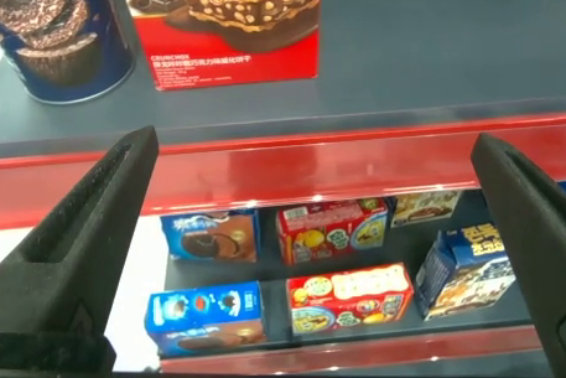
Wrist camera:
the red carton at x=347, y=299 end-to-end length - 5.5 in
